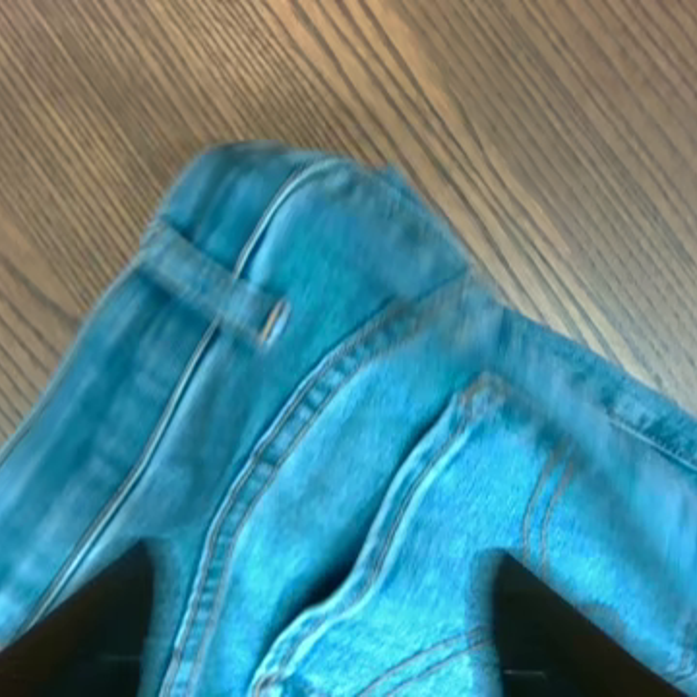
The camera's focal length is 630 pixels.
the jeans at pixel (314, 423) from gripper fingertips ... 5 inches
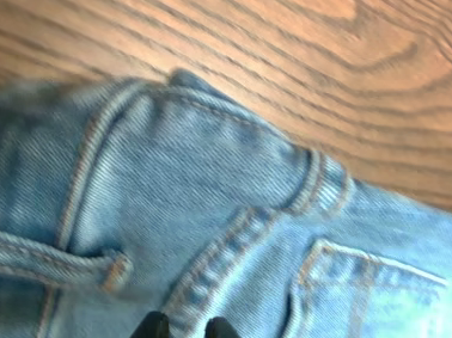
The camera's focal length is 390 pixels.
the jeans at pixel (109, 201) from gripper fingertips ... 2 inches
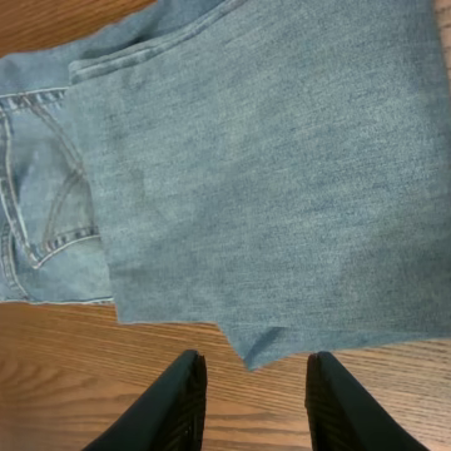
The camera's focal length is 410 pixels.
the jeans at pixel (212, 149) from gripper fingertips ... 7 inches
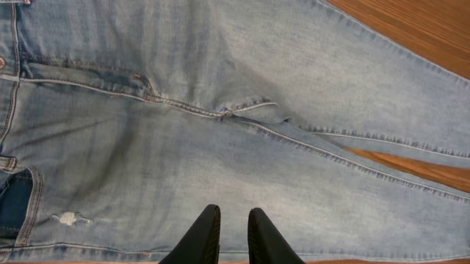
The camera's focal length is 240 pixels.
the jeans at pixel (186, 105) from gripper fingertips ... 9 inches
